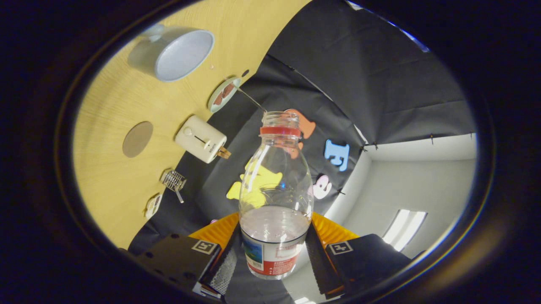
From where this photo was taken, how far away is the little metal rack at pixel (173, 180)? -> 47 centimetres
is the small plate at pixel (224, 94) further away than 30 centimetres from cam -> yes
What's the camera's distance to point (314, 174)? -> 115 centimetres
How much distance separates the camera from point (230, 238)? -> 8 centimetres
Range to point (350, 209)? -> 174 centimetres
